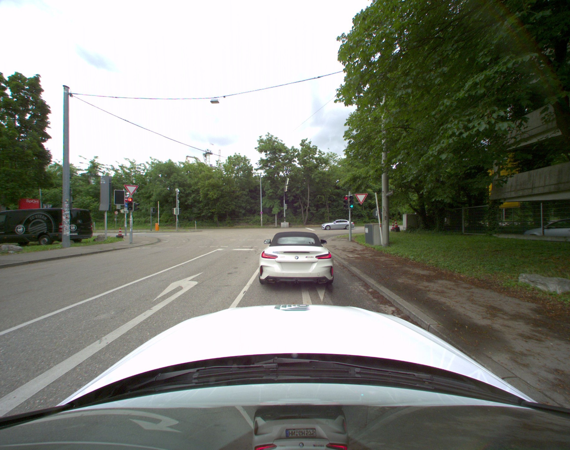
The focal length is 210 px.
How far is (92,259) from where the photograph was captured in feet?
30.7

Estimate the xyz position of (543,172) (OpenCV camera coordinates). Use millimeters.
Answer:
(11949, -2376, 9995)

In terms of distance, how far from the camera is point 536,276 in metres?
4.11

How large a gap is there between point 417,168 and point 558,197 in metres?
8.68

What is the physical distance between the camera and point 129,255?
33.7ft

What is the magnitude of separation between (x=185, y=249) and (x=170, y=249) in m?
1.01

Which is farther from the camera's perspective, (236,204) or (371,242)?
(236,204)

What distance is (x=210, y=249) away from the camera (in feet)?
39.9

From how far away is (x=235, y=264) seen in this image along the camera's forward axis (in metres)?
8.01

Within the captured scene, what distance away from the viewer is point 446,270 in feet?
19.4

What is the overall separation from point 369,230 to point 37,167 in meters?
27.3

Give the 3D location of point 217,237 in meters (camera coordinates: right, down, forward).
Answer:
(-6.84, 1.30, 20.29)

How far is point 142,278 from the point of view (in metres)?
5.89

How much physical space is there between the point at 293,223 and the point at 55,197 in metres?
45.1

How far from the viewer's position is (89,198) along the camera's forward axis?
40751mm

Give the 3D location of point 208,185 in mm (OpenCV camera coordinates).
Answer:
(-13780, -6488, 36325)

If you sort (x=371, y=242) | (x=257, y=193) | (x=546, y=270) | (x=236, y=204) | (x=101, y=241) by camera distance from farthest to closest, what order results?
(x=257, y=193) → (x=236, y=204) → (x=101, y=241) → (x=371, y=242) → (x=546, y=270)

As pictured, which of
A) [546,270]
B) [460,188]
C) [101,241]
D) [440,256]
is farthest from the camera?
[460,188]

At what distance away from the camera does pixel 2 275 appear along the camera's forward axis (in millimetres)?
6451

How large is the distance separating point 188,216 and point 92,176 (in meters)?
24.4

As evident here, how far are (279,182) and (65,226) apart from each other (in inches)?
1247

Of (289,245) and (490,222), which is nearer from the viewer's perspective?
(289,245)

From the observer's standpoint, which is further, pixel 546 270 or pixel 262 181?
pixel 262 181
